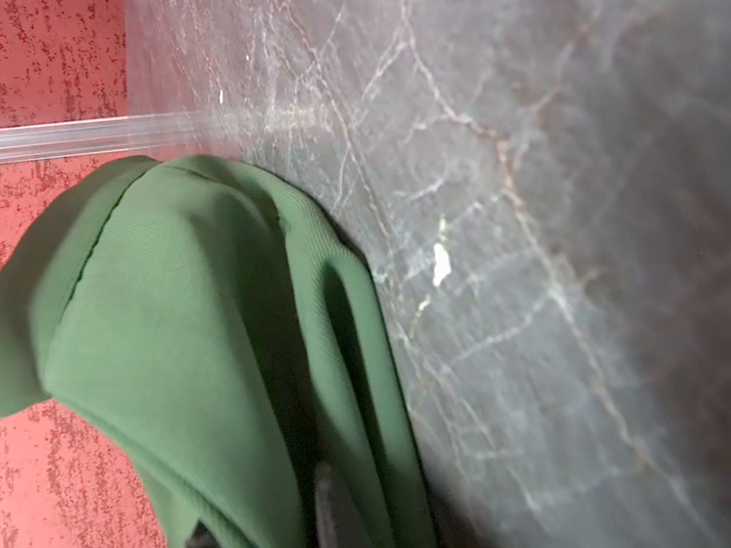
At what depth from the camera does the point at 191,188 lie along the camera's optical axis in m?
0.12

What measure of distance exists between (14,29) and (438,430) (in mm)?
606

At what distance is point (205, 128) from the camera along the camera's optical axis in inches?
8.76

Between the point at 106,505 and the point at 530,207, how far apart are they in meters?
0.58

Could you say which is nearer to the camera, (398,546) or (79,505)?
(398,546)

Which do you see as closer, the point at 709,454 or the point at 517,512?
the point at 709,454

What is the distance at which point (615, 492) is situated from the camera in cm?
7.1

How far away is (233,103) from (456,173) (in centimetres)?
12.4

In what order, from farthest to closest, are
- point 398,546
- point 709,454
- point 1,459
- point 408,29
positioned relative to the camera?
point 1,459
point 398,546
point 408,29
point 709,454

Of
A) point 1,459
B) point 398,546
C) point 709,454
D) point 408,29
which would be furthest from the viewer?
point 1,459

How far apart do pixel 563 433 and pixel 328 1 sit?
90mm

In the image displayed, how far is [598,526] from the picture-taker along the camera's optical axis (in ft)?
0.25

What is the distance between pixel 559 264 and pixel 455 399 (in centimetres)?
3.5

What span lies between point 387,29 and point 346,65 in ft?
0.06

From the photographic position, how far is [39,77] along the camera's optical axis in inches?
20.66

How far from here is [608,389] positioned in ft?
0.23

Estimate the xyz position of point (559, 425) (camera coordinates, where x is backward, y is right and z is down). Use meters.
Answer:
(-0.076, 0.026, 0.019)

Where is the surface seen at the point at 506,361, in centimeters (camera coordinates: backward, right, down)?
(-8.2, 2.1, 1.2)

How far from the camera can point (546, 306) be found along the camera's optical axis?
7.3 cm

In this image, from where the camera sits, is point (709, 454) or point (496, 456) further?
point (496, 456)

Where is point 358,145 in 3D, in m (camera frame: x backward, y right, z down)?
(-0.106, -0.002, -0.027)

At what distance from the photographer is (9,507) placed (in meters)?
0.47

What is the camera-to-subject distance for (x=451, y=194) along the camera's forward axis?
8.5 cm
